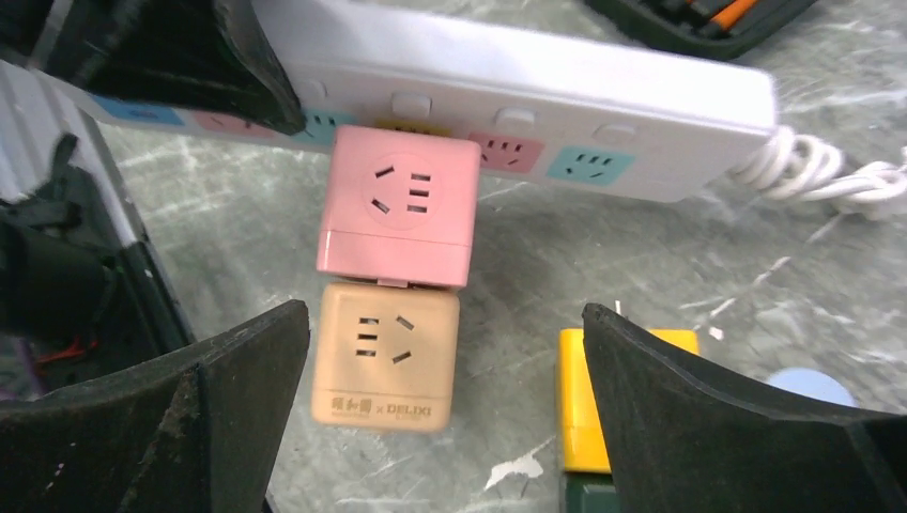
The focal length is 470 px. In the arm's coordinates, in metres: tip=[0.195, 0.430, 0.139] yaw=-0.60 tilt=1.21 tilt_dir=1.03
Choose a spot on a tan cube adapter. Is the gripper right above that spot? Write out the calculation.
Tan cube adapter: at (385, 358)
Where the gripper would land: (465, 334)
Gap right in the image ≈ -0.031 m
Gap up in the image ≈ -0.010 m
Image right, in the arm's axes = (cos(yaw), sin(yaw)) = (cos(-0.60), sin(-0.60)) = (0.825, -0.565)
Image up, in the arm's axes = (-sin(yaw), cos(yaw)) = (0.565, 0.825)
Move = gap right · image right + gap up · image up = -0.031 · (0.825, -0.565) + (-0.010) · (0.565, 0.825) = (-0.031, 0.009) m
Target = tip + move = (0.195, 0.430) + (-0.031, 0.009) = (0.164, 0.439) m
Length of the move = √((-0.031)² + 0.009²) = 0.032 m
Lined up (within 0.02 m)? 0.032 ≥ 0.02, so no
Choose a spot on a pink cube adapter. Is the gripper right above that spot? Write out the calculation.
Pink cube adapter: at (401, 203)
Where the gripper would land: (465, 334)
Gap right in the image ≈ -0.021 m
Gap up in the image ≈ 0.046 m
Image right, in the arm's axes = (cos(yaw), sin(yaw)) = (cos(-0.60), sin(-0.60)) = (0.825, -0.565)
Image up, in the arm's axes = (-sin(yaw), cos(yaw)) = (0.565, 0.825)
Move = gap right · image right + gap up · image up = -0.021 · (0.825, -0.565) + 0.046 · (0.565, 0.825) = (0.009, 0.050) m
Target = tip + move = (0.195, 0.430) + (0.009, 0.050) = (0.204, 0.480) m
Length of the move = √(0.009² + 0.050²) = 0.051 m
Lined up (within 0.02 m)? 0.051 ≥ 0.02, so no
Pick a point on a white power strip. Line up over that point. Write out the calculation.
White power strip: at (535, 96)
Where the gripper would land: (465, 334)
Gap right in the image ≈ 0.033 m
Gap up in the image ≈ 0.082 m
Image right, in the arm's axes = (cos(yaw), sin(yaw)) = (cos(-0.60), sin(-0.60)) = (0.825, -0.565)
Image up, in the arm's axes = (-sin(yaw), cos(yaw)) = (0.565, 0.825)
Move = gap right · image right + gap up · image up = 0.033 · (0.825, -0.565) + 0.082 · (0.565, 0.825) = (0.074, 0.049) m
Target = tip + move = (0.195, 0.430) + (0.074, 0.049) = (0.269, 0.479) m
Length of the move = √(0.074² + 0.049²) = 0.089 m
Lined up to begin with (within 0.02 m)? 0.089 ≥ 0.02, so no
